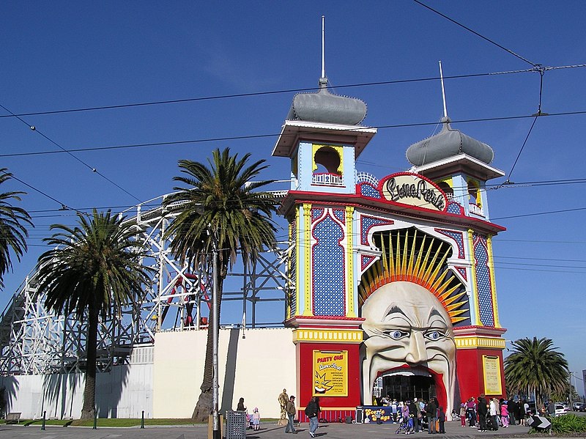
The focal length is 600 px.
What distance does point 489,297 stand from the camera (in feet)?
134

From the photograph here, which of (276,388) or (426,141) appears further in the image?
(426,141)

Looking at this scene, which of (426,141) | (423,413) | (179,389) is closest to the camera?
(423,413)

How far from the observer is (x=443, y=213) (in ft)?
128

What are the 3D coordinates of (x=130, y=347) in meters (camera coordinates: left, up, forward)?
(11.65, -9.15, 42.94)

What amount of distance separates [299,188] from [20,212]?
15720 mm

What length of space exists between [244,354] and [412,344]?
10162 millimetres

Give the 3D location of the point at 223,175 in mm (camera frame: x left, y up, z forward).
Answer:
(3841, 2439, 33188)

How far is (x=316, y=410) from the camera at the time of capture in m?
24.6

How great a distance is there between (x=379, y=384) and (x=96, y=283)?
74.1 ft

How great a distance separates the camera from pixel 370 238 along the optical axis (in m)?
36.2

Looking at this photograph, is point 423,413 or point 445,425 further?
point 445,425

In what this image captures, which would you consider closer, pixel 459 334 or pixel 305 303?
pixel 305 303

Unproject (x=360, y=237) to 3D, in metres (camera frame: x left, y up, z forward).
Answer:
(-4.05, -1.09, 35.72)

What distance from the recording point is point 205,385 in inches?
1235

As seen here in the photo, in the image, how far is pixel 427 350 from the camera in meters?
37.0

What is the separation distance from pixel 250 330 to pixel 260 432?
8.15m

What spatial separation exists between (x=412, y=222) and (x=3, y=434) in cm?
2565

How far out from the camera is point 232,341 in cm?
3416

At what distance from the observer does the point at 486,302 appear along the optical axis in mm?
40406

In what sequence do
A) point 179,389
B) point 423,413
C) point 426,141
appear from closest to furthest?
point 423,413
point 179,389
point 426,141

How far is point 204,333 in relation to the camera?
34000 millimetres

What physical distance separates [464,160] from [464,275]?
7.98m
